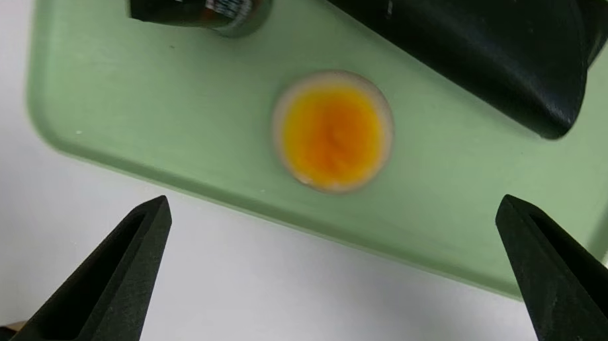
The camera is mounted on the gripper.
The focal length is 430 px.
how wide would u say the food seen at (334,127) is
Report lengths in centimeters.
The span of the food seen at (334,127) from edge to edge is 6.9 centimeters.
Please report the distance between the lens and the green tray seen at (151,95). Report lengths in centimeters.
The green tray seen at (151,95) appears at a camera distance of 28.0 centimeters.
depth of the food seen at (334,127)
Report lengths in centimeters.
The distance between the lens and the food seen at (334,127) is 24.3 centimeters.
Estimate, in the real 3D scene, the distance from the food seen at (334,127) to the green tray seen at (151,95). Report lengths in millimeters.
distance from the food seen at (334,127) to the green tray seen at (151,95) is roughly 125 millimeters
